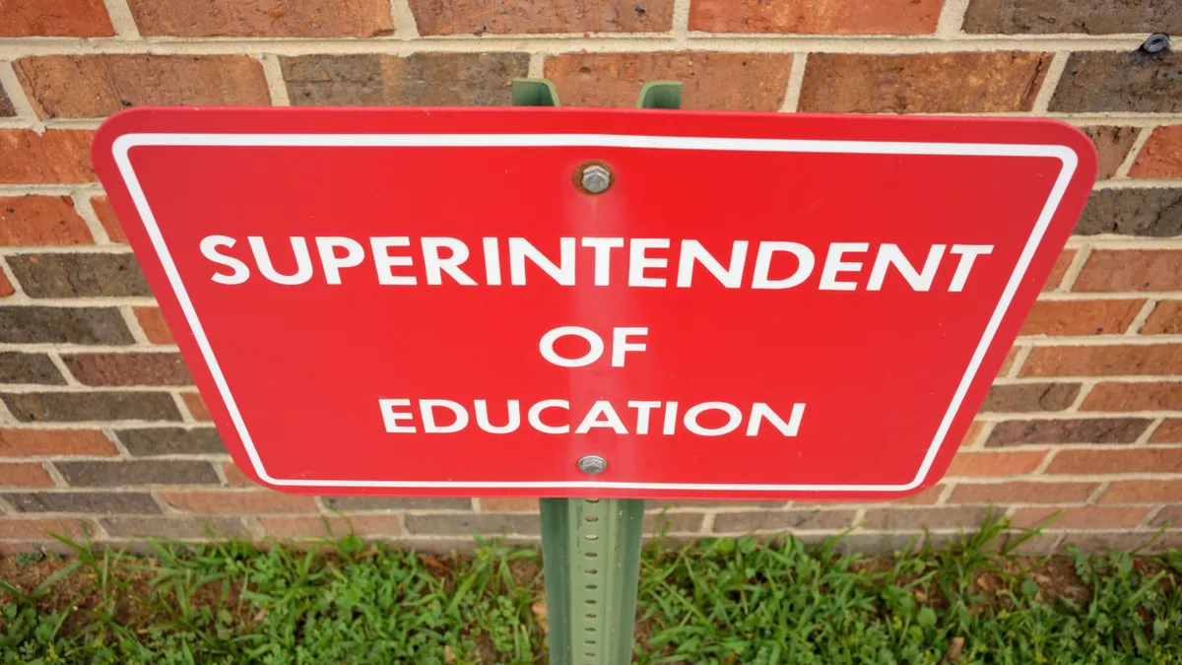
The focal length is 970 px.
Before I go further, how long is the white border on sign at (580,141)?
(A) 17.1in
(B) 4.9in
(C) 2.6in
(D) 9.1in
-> (A) 17.1in
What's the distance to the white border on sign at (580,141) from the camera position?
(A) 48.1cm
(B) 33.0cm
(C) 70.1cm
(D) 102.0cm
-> (A) 48.1cm
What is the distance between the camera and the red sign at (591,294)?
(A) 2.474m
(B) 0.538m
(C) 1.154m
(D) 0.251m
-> (B) 0.538m
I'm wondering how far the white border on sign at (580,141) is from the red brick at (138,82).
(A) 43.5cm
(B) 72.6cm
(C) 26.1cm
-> (A) 43.5cm
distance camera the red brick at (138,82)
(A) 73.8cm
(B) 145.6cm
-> (A) 73.8cm
